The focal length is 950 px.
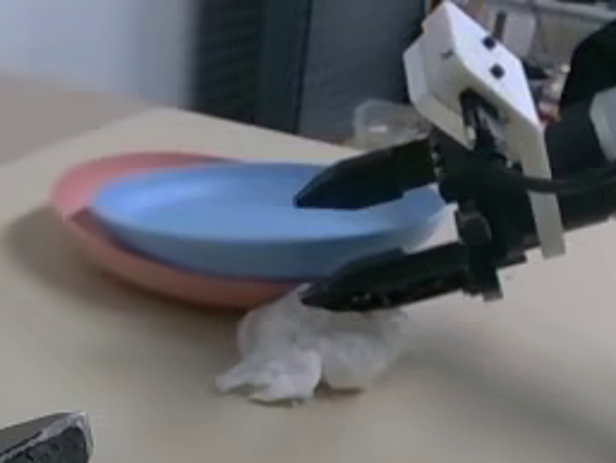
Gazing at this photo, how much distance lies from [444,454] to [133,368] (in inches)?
5.50

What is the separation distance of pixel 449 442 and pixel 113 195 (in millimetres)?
241

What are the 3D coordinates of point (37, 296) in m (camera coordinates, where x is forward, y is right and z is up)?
(0.462, -0.132, -0.032)

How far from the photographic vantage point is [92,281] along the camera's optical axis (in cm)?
48.5

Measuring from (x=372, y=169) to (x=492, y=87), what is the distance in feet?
0.352

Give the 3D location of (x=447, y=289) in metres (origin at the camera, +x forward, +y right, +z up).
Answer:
(0.409, 0.060, -0.026)

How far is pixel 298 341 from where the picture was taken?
41.1 centimetres

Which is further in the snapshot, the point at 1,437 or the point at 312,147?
the point at 312,147

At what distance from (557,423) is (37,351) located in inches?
9.13

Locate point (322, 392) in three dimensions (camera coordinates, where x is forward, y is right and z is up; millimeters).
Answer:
(411, 6, -71)

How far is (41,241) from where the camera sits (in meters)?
0.527

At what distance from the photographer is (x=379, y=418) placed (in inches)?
15.66

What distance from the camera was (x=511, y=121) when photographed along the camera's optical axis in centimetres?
37.0

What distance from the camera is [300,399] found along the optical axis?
0.403 m

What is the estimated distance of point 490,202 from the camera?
1.286 ft

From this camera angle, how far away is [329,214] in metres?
0.480

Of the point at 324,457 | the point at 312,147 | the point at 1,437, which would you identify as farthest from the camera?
the point at 312,147

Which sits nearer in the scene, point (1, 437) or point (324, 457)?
point (1, 437)

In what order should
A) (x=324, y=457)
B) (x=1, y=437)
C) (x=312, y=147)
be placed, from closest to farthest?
(x=1, y=437), (x=324, y=457), (x=312, y=147)

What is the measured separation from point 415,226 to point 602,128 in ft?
0.343

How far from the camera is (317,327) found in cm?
41.5

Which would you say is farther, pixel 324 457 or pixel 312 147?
pixel 312 147

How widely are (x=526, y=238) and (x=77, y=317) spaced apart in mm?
210
